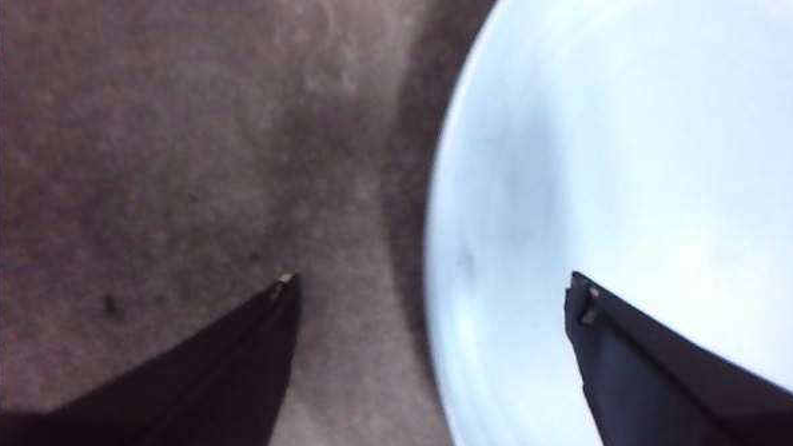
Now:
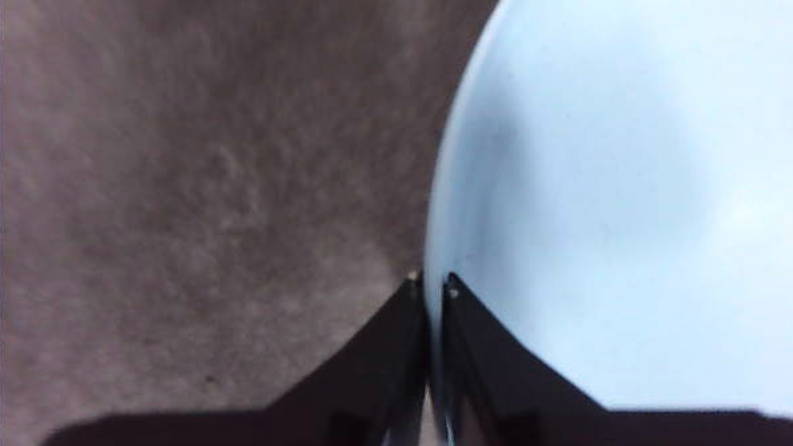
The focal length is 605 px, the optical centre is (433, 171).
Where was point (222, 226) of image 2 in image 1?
[306, 86]
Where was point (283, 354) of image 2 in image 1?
[342, 247]
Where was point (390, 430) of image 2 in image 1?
on the gripper
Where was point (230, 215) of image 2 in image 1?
[317, 76]
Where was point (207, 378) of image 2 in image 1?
[249, 255]
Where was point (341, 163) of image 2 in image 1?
[446, 55]
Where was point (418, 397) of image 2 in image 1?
on the gripper
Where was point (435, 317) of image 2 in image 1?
on the gripper
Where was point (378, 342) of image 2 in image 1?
on the gripper
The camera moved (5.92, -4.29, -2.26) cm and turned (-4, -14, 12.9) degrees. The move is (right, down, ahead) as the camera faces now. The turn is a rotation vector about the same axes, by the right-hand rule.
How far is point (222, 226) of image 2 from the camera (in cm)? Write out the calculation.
In image 1: (306, 86)
Lens distortion: small
Without the rotation = (306, 86) rotated by (4, 14, -12.9) degrees = (434, 59)
Parallax in x = 434 - 222 = 212 px
Pixels from centre = 434 - 433 = 1 px
Depth = (focal length * move right - pixels from centre * move ahead) / parallax = (605 * 5.92 - 1 * (-2.26)) / 212 = (3581.6 - (-2.26)) / 212 = 3583.86 / 212 = 16.9 cm
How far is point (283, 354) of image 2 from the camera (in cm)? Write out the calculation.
In image 1: (342, 247)
Lens distortion: small
Without the rotation = (342, 247) rotated by (4, 14, -12.9) degrees = (504, 206)
Parallax in x = 504 - 283 = 221 px
Pixels from centre = 504 - 433 = 71 px
Depth = (focal length * move right - pixels from centre * move ahead) / parallax = (605 * 5.92 - 71 * (-2.26)) / 221 = (3581.6 - (-160.46)) / 221 = 3742.06 / 221 = 16.9 cm
